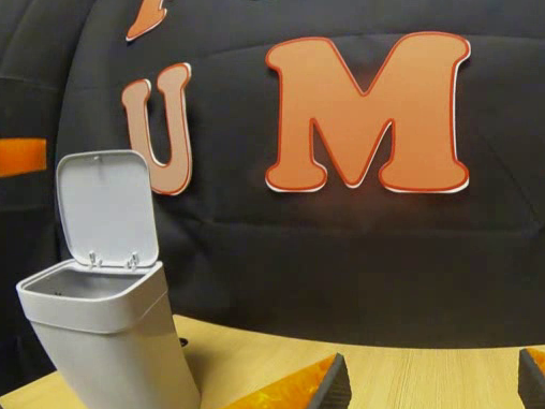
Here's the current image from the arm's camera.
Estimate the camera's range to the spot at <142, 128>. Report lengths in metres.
The spot at <142, 128> sits about 0.783 metres away.
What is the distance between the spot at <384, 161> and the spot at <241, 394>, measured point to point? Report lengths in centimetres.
My estimate is 54.2 centimetres.
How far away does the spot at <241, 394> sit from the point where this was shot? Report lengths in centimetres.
About 55.0 centimetres.
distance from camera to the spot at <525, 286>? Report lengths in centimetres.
The depth is 47.9 centimetres.
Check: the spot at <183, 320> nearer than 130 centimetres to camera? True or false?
true
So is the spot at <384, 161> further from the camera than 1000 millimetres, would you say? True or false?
false
